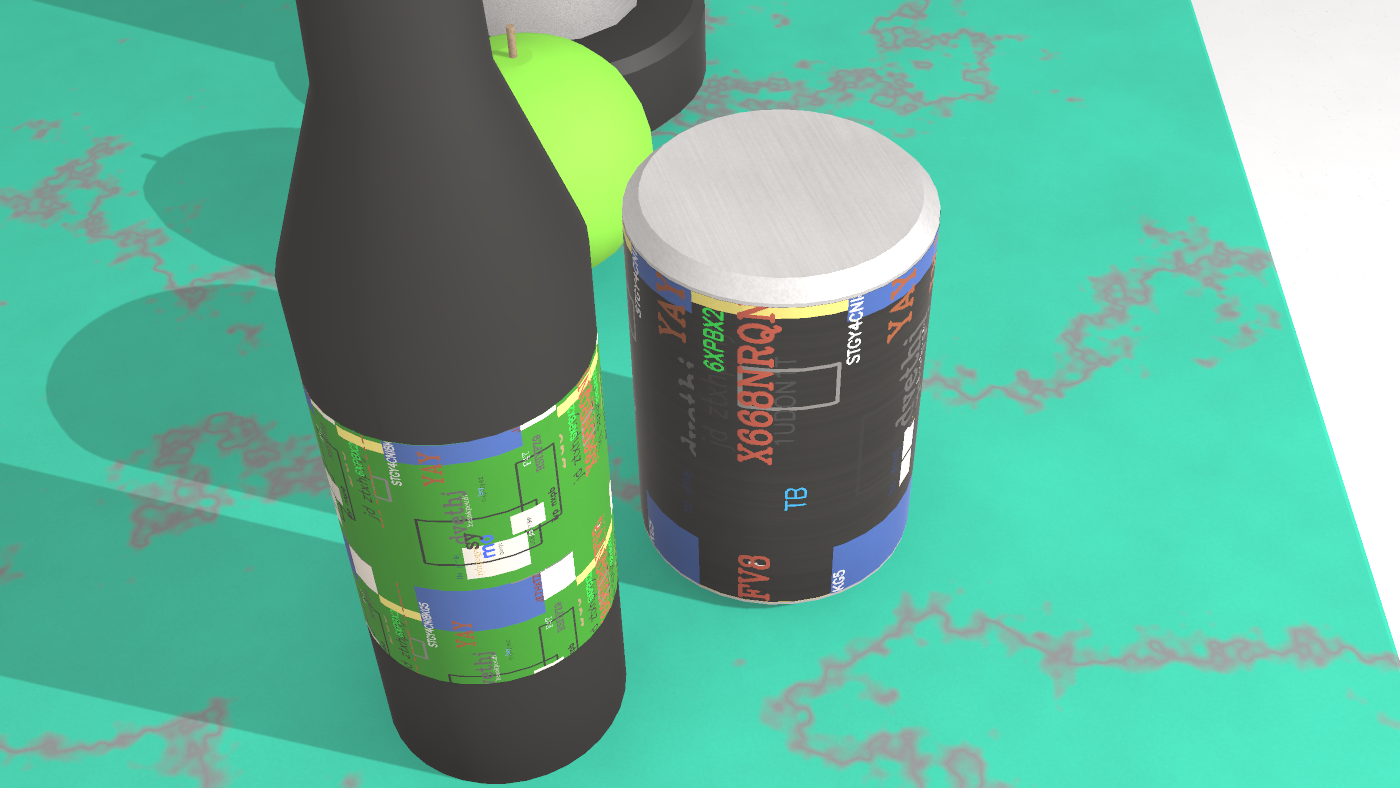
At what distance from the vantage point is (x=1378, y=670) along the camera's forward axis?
0.388 metres

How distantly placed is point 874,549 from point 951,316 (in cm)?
11.6

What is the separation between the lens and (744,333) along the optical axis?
0.339m

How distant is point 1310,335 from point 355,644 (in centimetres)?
122.5

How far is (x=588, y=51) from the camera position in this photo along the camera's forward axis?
1.577ft

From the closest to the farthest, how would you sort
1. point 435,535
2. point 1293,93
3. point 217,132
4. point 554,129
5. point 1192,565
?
point 435,535 → point 1192,565 → point 554,129 → point 217,132 → point 1293,93

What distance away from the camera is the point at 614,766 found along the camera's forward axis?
372mm

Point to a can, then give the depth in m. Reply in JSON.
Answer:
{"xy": [778, 348], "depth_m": 0.341}

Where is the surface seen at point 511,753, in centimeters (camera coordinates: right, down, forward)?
(-4.4, 8.4, 36.1)

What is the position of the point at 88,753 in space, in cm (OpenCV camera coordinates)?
(-15.0, 8.8, 37.7)

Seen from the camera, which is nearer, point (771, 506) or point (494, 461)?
point (494, 461)

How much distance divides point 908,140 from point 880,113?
20mm

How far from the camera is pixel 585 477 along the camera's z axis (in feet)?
1.048

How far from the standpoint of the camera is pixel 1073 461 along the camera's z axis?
443 mm

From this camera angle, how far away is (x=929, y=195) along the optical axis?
35.5 cm

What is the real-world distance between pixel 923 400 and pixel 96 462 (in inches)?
9.62

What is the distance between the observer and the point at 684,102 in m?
0.573

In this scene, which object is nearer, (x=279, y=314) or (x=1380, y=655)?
(x=1380, y=655)
